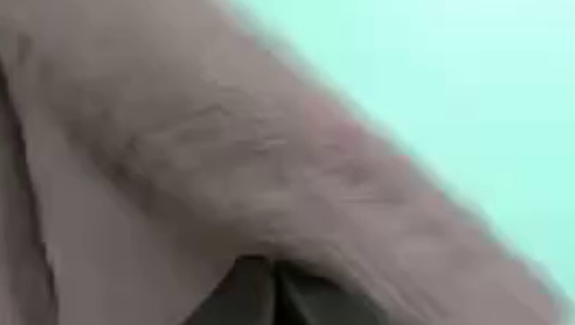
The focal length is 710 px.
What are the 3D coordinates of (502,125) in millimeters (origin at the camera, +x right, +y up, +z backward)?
(66, 11, -229)

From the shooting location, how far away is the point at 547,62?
24.9 cm

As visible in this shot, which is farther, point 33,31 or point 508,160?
point 508,160

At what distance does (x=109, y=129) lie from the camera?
4.26 inches

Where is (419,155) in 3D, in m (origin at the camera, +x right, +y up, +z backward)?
(0.037, 0.002, -0.207)

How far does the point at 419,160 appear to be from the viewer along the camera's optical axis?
206 mm

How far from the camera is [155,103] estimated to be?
0.105 metres

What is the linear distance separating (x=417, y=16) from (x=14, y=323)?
0.514ft

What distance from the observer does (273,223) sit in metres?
0.099

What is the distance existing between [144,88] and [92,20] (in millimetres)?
14

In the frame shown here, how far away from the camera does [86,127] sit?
111mm

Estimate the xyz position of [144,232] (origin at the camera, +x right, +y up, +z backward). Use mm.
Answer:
(-23, -11, -109)

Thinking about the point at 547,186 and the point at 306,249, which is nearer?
the point at 306,249

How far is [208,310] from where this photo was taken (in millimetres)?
84

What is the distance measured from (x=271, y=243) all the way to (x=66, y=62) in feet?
0.143

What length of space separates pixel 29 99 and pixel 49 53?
1.3cm

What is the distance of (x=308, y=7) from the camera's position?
20.6cm

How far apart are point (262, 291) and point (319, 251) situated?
1.1cm

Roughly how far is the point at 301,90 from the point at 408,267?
0.098ft

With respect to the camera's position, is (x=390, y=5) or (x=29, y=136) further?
(x=390, y=5)

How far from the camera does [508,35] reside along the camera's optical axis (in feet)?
0.799
